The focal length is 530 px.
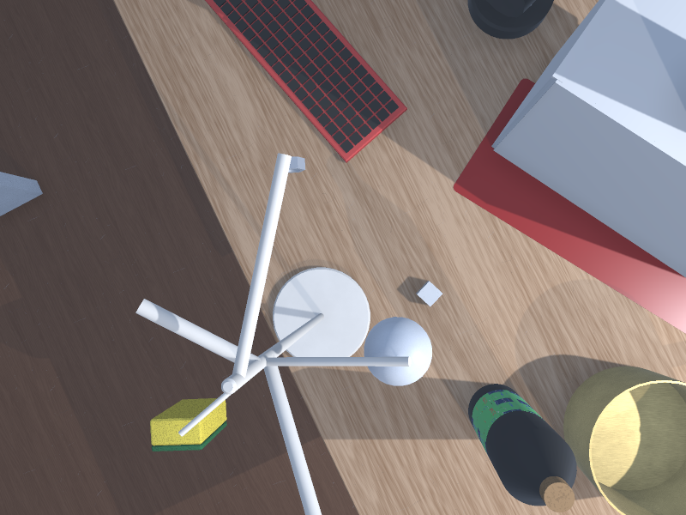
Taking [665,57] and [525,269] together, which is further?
[525,269]

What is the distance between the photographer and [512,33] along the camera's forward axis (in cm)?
81.9

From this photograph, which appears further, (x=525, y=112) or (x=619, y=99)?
(x=525, y=112)

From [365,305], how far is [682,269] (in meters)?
0.480

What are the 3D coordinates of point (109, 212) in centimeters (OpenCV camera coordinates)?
(-78.2, -15.1, 176.6)

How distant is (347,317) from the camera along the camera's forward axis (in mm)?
847

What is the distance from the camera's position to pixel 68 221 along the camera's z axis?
1778 mm

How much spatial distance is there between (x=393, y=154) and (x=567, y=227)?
0.299 meters

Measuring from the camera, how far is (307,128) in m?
0.871

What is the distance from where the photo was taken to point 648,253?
0.821 meters

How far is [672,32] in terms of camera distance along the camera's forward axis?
52.0 cm

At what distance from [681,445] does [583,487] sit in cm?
16.0

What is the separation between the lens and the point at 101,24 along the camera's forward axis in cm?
177.8

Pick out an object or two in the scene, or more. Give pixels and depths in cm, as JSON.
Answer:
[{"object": "block", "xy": [429, 293], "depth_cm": 82.2}, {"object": "ball", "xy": [399, 345], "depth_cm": 41.3}, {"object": "bottle", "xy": [523, 448], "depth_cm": 59.0}, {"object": "sponge", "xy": [179, 418], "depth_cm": 58.5}]

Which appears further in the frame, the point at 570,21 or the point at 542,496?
the point at 570,21

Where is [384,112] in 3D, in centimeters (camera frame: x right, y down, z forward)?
(6.6, -23.1, 84.3)

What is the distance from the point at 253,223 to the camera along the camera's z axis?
87.6 centimetres

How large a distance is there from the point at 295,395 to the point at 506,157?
1.134 m
